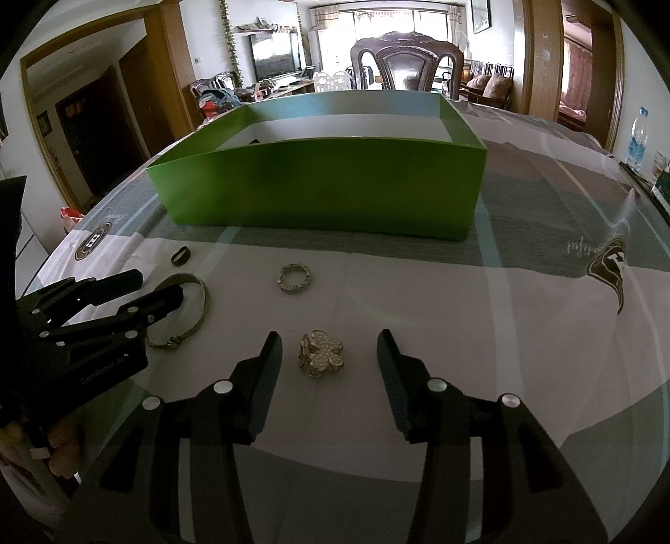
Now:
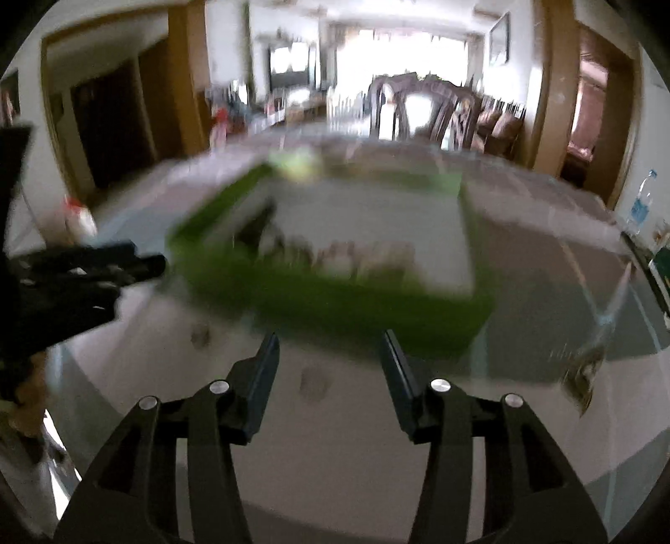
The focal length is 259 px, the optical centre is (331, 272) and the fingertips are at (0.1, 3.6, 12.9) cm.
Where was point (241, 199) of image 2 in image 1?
[225, 140]
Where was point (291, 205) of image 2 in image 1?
[277, 140]
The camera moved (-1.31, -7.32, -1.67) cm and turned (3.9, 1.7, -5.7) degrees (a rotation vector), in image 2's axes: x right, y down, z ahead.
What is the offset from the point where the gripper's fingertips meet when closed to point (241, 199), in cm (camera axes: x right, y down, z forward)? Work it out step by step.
Same point in image 1: (225, 140)
Lens distortion: too large to triangulate
Depth by eye ≈ 31.4 cm
Right of the camera ≈ -11.8 cm
Down from the camera ≈ -9.5 cm
From the fingertips = (right, down, depth) − fingertips = (-11.8, -9.5, 31.4) − (0.1, 3.6, 12.9) = (-11.9, -13.1, 18.5) cm
Between the fingers? no
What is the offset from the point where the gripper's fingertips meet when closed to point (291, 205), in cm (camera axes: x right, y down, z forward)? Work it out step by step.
Same point in image 1: (277, 140)
Lens distortion: too large to triangulate
Depth by eye ≈ 33.8 cm
Right of the camera ≈ -5.4 cm
Down from the camera ≈ -9.0 cm
From the fingertips = (right, down, depth) − fingertips = (-5.4, -9.0, 33.8) − (0.1, 3.6, 12.9) = (-5.5, -12.6, 20.9) cm
Between the fingers? no
